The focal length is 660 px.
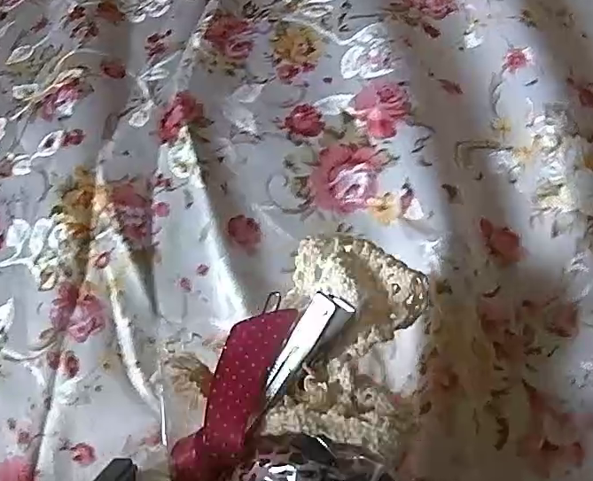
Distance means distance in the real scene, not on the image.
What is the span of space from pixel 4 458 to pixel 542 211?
0.681ft

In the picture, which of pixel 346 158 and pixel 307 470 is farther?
pixel 346 158

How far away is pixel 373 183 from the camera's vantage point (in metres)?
0.224

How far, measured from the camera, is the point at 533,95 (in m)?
0.218

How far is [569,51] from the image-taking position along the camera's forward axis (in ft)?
0.748

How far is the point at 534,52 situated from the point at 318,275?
0.137 m

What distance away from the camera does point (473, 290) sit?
194 millimetres

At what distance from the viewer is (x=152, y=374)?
0.218 metres

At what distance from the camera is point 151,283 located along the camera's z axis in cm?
23.0

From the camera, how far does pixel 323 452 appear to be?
0.123 m

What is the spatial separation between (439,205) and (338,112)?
6.2 centimetres

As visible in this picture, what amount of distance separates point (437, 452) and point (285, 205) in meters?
0.103

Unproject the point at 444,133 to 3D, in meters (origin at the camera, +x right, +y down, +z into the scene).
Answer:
(0.051, -0.037, 0.223)

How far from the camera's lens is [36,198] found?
10.29 inches

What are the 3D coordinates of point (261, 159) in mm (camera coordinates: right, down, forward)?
(-13, -30, 242)

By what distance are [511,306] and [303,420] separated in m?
0.093

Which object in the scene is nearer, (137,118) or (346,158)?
(346,158)

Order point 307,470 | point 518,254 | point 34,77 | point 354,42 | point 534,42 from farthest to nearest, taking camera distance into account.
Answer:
1. point 34,77
2. point 354,42
3. point 534,42
4. point 518,254
5. point 307,470

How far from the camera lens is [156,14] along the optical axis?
0.303 m

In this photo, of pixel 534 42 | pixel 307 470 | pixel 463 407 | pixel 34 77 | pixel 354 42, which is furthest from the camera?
pixel 34 77

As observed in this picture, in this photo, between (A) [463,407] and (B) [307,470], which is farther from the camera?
(A) [463,407]

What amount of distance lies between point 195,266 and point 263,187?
0.037 meters

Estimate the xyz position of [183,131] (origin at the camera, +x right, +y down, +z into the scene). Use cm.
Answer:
(-4.3, -4.2, 25.1)
